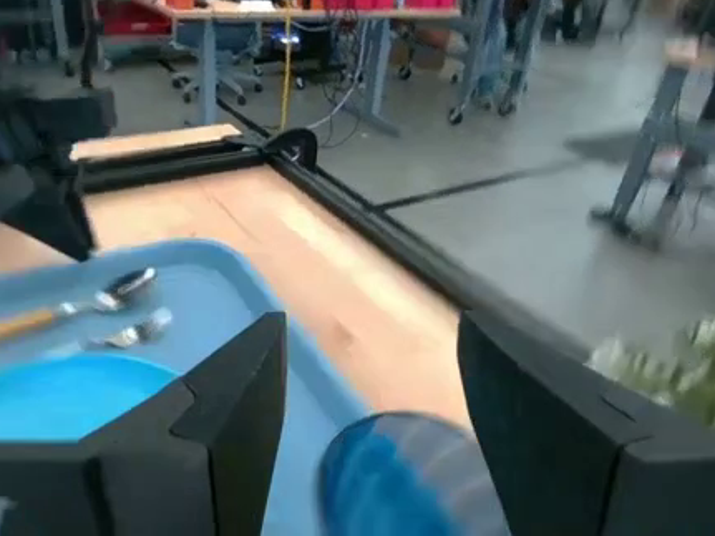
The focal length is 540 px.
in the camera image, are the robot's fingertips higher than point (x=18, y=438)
yes
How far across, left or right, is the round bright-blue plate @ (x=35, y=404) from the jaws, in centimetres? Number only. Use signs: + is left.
+20
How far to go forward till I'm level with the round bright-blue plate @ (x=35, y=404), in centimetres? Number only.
20
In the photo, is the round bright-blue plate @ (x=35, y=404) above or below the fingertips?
below
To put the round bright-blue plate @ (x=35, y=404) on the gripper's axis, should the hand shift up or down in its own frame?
down
